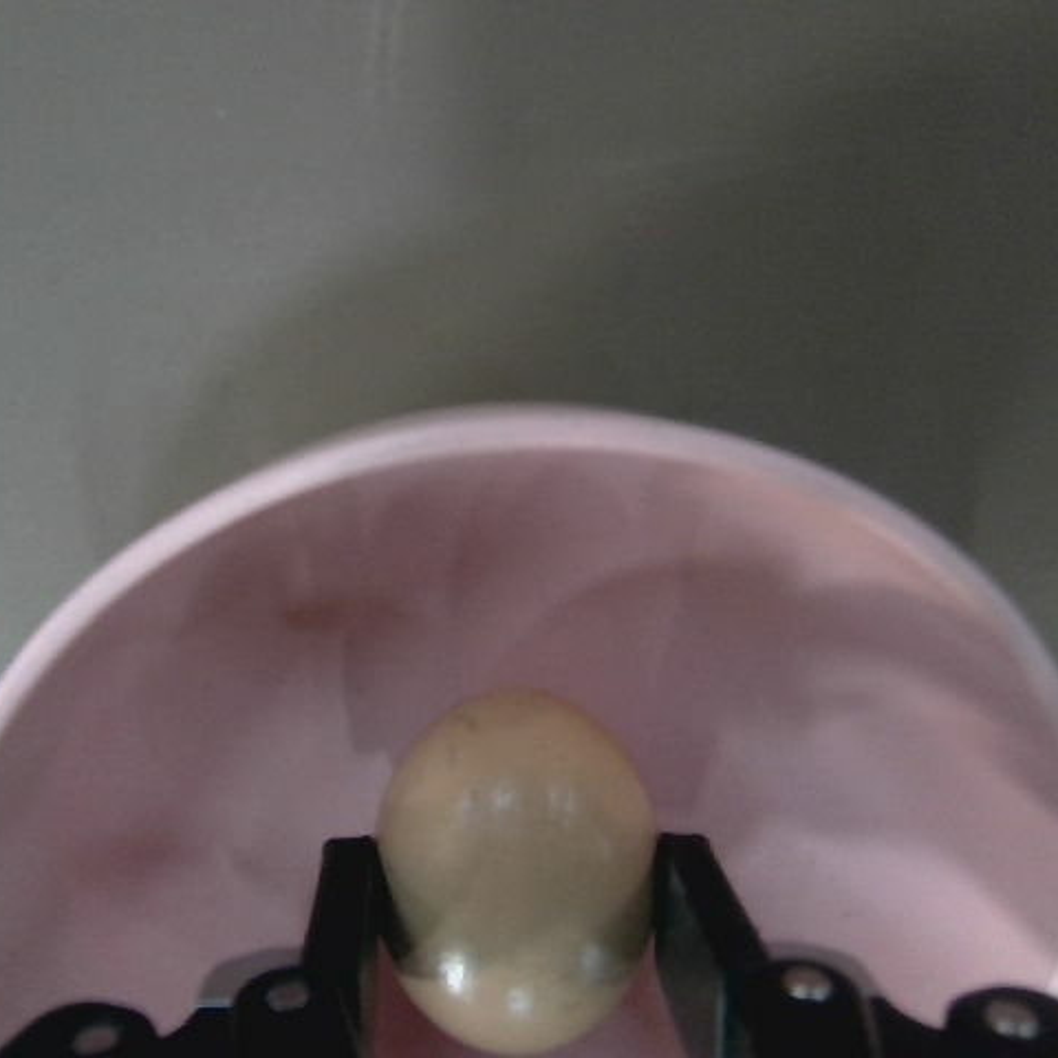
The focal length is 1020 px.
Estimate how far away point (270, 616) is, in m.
0.147
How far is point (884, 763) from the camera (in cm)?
14.0
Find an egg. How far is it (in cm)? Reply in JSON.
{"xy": [519, 827], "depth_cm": 14.2}
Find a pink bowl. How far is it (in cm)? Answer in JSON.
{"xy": [832, 704], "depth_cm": 14.3}
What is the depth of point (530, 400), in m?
0.151
